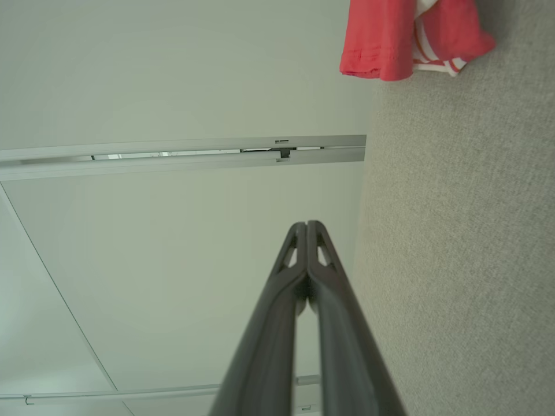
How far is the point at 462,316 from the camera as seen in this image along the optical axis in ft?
0.627

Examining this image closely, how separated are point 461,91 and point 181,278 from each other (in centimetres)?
92.2

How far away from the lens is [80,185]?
79.0cm

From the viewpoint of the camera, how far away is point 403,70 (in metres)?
0.165

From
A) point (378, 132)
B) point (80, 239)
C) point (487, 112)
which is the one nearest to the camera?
point (487, 112)

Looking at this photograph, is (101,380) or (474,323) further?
(101,380)

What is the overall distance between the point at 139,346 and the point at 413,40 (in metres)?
1.257

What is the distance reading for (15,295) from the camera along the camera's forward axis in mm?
964

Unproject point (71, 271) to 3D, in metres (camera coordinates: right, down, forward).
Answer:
(-0.642, 0.200, 0.924)

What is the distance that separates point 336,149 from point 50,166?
748mm

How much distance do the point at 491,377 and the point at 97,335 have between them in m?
1.237

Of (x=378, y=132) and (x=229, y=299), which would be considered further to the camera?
(x=229, y=299)

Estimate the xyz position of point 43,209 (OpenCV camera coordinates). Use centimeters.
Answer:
(-65.3, 0.4, 82.3)

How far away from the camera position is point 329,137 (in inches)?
29.58

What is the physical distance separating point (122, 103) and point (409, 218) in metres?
0.717

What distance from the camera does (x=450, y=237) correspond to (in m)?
0.200

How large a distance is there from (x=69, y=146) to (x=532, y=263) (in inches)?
36.16

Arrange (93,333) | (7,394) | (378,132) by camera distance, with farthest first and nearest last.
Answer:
(7,394) → (93,333) → (378,132)

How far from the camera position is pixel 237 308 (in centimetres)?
100.7

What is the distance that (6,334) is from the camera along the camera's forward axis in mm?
1050

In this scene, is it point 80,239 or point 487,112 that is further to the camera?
point 80,239

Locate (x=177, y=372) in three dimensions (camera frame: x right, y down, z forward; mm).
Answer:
(-399, 656, 1160)

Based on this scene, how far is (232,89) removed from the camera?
2.294ft
